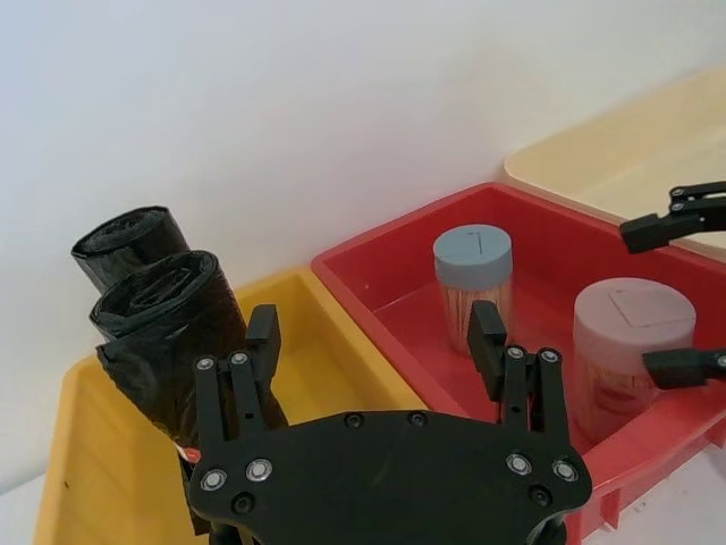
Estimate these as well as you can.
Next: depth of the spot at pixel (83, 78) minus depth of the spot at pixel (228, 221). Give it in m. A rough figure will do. Approx. -0.07 metres.
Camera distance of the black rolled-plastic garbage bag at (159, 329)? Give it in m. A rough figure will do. Approx. 0.15 metres.
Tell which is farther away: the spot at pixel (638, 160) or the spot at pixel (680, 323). The spot at pixel (638, 160).
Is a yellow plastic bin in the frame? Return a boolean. True
